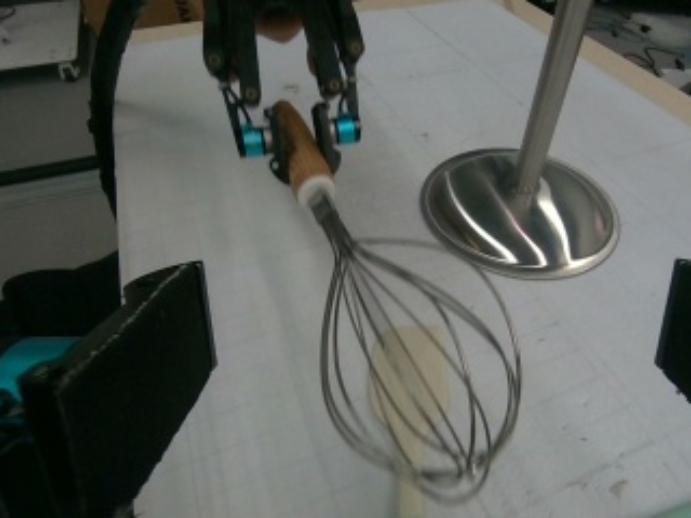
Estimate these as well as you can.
Guess how far the spot at <111, 262> is from the lens.
a. 499 millimetres
b. 233 millimetres
a

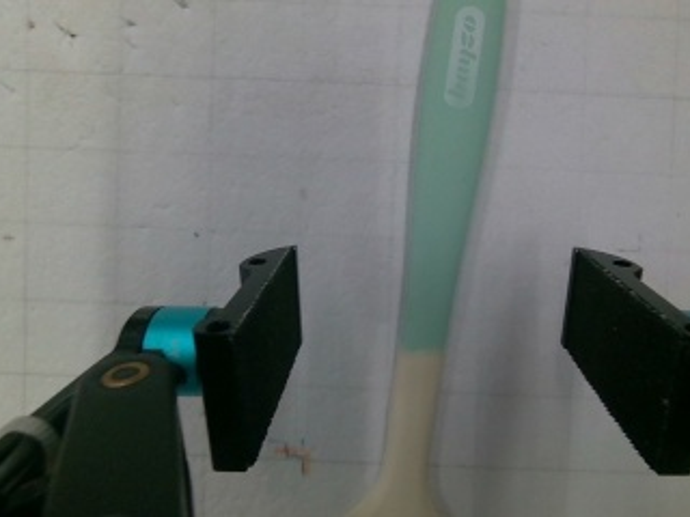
Guess how far the spot at <268, 67> is from the lens.
a. 122 millimetres
b. 32 millimetres
c. 62 millimetres
a

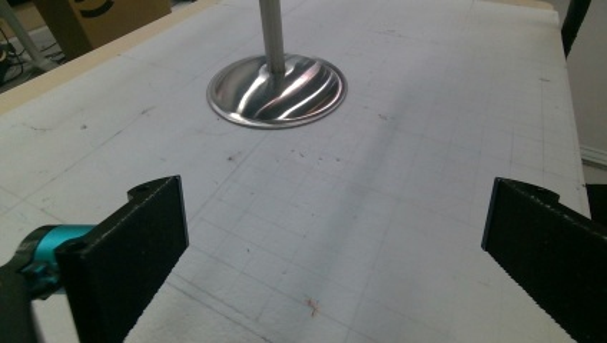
Guess how far the spot at <225, 100> is from the lens.
a. 493 millimetres
b. 310 millimetres
c. 1246 millimetres
d. 784 millimetres
b

